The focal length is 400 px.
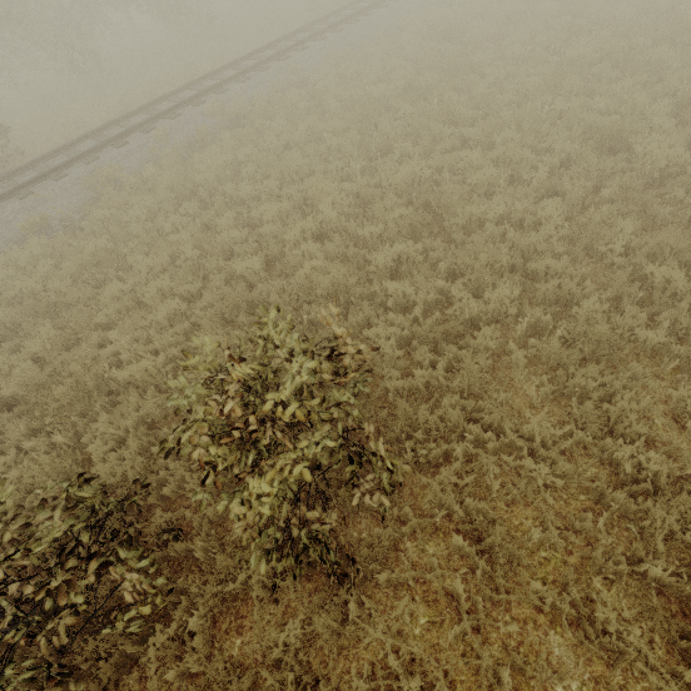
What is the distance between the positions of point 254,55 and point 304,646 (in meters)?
18.9

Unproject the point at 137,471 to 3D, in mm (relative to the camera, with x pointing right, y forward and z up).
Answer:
(-2612, 5131, -1578)

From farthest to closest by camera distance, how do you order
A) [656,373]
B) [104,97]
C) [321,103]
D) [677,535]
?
1. [104,97]
2. [321,103]
3. [656,373]
4. [677,535]

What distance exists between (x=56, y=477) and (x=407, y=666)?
4829 millimetres

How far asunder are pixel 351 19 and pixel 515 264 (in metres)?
16.1

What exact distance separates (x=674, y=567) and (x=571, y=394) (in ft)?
6.40

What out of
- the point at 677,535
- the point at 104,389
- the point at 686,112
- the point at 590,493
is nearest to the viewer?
the point at 677,535

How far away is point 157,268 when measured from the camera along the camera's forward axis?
7.91 m

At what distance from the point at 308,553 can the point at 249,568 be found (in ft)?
1.97

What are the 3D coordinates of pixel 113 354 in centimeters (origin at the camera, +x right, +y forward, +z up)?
(-395, 697, -15)

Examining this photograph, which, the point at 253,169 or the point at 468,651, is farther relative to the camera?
the point at 253,169

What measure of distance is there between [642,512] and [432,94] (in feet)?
37.6

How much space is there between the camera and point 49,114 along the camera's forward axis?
722 inches

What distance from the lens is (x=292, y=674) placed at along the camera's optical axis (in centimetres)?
334

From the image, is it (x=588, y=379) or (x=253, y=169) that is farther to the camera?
(x=253, y=169)

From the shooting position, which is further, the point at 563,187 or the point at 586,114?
the point at 586,114

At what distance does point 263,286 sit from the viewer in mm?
7089

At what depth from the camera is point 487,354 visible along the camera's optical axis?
16.7 ft

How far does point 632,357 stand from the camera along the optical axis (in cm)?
507

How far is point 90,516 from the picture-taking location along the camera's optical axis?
404cm

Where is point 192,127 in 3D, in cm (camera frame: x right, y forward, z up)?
(-476, 1260, 683)

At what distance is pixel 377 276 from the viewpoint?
657cm

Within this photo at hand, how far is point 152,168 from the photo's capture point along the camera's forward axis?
10947 millimetres
